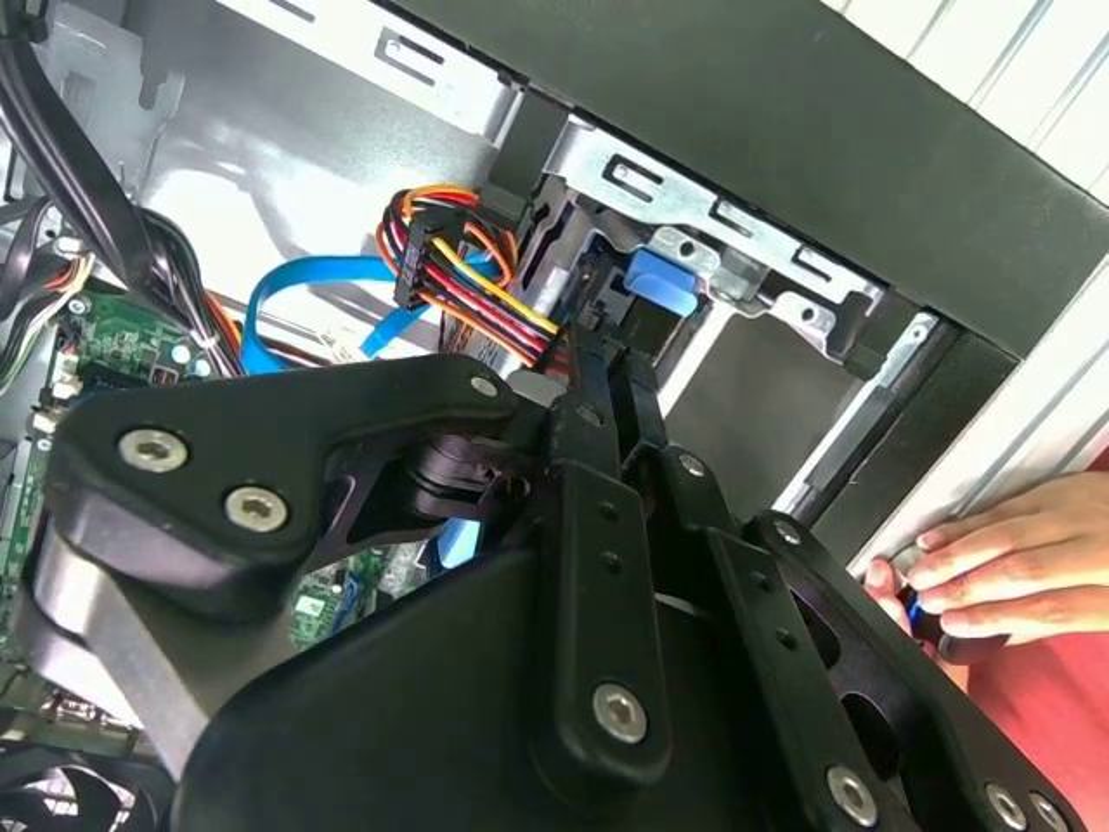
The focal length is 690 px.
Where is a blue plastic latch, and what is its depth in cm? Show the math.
Location: (661, 281)
Edges: (629, 266), (697, 300)
Size in the image = sqrt((697 - 629)^2 + (300 - 266)^2) = 76 px
Actual size: about 1.7 cm
Depth = focal length * actual size / size in the image = 690 * 1.7 / 76 = 15.4 cm
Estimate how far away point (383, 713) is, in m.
0.06
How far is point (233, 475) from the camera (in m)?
0.07
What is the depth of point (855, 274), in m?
0.15
